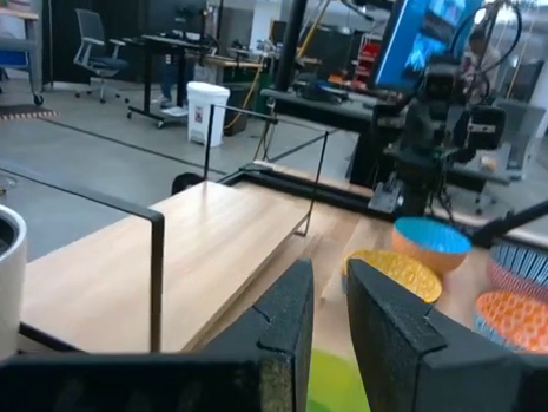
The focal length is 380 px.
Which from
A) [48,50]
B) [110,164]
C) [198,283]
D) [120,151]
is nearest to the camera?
[198,283]

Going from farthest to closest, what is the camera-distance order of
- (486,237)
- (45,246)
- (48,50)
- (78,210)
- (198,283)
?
(48,50) → (78,210) → (45,246) → (486,237) → (198,283)

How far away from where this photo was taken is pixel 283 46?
1249 millimetres

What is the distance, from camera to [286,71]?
1.270 m

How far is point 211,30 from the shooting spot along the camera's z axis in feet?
16.876

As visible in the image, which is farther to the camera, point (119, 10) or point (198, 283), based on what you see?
point (119, 10)

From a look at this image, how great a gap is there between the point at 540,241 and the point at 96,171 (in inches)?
122.39

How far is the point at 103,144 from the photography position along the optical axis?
12.411 feet

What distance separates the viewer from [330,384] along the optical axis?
33.1 centimetres

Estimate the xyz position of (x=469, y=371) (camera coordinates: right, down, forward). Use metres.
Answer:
(0.023, 0.019, 0.043)

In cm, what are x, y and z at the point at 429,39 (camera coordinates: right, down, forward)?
(45.0, -48.0, 107.4)

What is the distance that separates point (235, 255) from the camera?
1.543 ft

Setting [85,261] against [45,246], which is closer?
[85,261]

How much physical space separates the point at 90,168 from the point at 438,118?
316.5cm

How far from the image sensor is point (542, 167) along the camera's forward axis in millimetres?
4206

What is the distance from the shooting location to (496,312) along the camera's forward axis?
1.491 feet

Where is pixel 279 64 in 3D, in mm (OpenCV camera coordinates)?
(21, -471, 1272)

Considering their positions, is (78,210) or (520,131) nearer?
(78,210)

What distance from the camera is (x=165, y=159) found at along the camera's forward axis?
11.948 ft

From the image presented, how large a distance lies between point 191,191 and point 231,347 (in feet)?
1.921

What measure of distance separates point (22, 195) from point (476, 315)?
9.470 feet

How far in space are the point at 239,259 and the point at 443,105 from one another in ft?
1.232

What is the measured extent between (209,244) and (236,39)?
5.291 m
